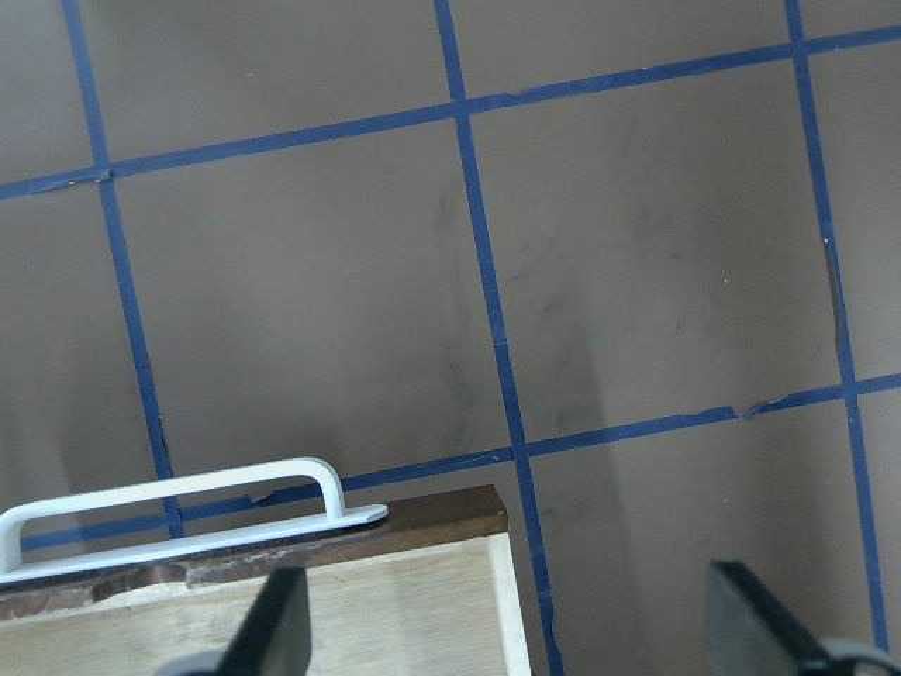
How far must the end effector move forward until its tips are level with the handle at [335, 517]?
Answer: around 5.8 inches
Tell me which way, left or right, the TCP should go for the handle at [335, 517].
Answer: left
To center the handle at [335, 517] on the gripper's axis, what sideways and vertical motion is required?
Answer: left 2.7 inches, down 1.6 inches
